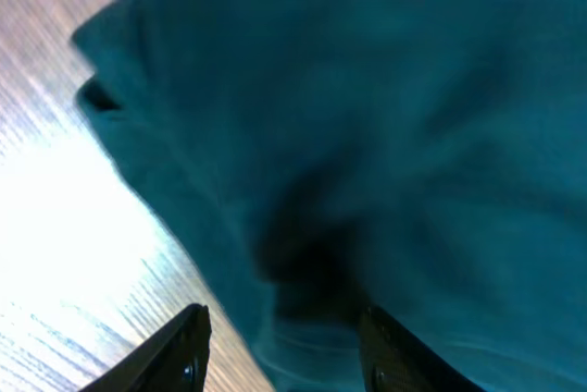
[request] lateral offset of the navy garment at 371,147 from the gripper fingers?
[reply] right: 32mm
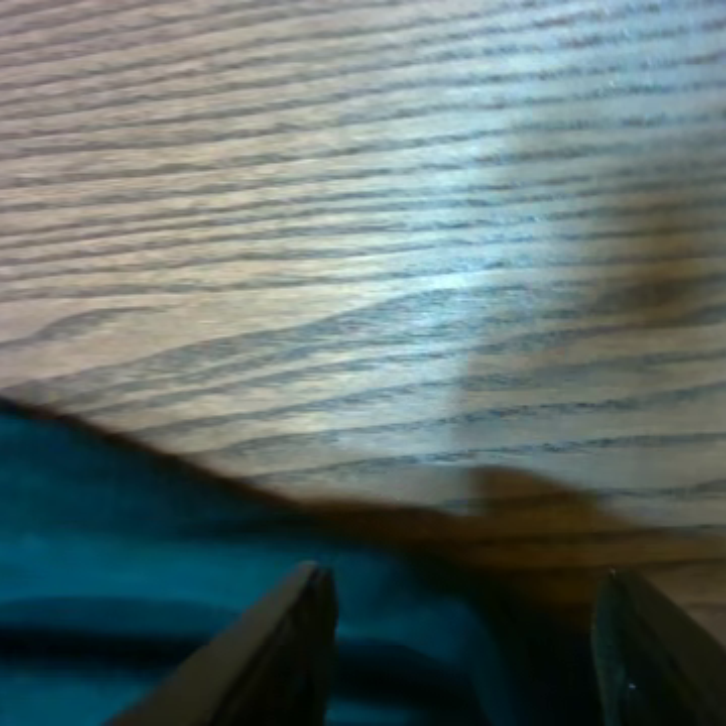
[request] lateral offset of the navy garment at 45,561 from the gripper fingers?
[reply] left: 106mm
